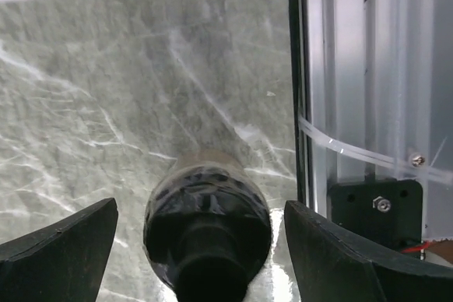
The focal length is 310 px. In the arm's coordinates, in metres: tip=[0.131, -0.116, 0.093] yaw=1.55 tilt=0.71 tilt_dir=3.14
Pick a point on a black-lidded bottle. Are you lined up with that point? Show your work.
Black-lidded bottle: at (208, 228)
Going straight down, the gripper lands at: (198, 208)
Error right in the image ≈ 0.006 m
Error up in the image ≈ 0.001 m
Image right, in the arm's axes = (cos(yaw), sin(yaw)) = (cos(1.55), sin(1.55)) = (0.021, 1.000)
Image up, in the arm's axes = (-sin(yaw), cos(yaw)) = (-1.000, 0.021)
Move = error right * image right + error up * image up = 0.006 * (0.021, 1.000) + 0.001 * (-1.000, 0.021) = (-0.001, 0.006) m
Target = tip + move = (0.131, -0.116) + (-0.001, 0.006) = (0.130, -0.110) m
Length of the move = sqrt((-0.001)^2 + 0.006^2) = 0.006 m
Lined up (within 0.02 m)? 0.006 < 0.02, so yes
